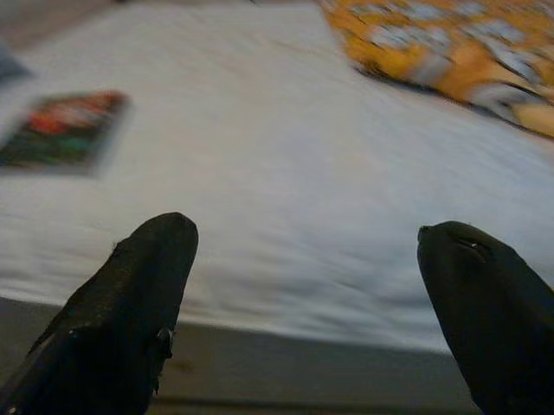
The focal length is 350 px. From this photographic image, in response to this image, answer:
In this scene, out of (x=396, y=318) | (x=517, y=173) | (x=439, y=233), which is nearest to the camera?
(x=439, y=233)

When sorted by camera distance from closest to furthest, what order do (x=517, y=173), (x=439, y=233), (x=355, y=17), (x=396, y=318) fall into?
(x=439, y=233), (x=396, y=318), (x=517, y=173), (x=355, y=17)

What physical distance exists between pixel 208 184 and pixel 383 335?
27.1 centimetres

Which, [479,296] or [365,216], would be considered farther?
[365,216]

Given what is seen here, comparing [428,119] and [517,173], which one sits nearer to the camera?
[517,173]

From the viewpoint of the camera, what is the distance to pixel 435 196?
428 mm

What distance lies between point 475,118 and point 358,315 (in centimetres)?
38.0

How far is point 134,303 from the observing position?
0.064m

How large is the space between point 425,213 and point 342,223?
0.100 meters

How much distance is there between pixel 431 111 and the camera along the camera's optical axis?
0.580 metres

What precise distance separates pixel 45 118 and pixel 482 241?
62.7cm

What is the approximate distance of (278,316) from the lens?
0.394 metres

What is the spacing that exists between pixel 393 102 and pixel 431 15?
637 millimetres

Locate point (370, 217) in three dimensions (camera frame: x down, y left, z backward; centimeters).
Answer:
(1.1, -10.3, -40.9)

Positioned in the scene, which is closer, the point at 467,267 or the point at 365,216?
the point at 467,267

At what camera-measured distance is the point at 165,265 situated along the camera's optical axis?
7.8 cm

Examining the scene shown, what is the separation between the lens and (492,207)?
0.415 meters

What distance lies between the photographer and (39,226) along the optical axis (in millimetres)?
404

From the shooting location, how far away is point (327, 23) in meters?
0.989

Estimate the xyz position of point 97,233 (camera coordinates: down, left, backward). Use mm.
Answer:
(29, 208, -401)

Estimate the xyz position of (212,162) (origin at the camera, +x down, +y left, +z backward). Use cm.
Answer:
(-6.0, 9.1, -47.4)

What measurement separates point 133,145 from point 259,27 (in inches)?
25.32

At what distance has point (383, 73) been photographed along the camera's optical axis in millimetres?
673
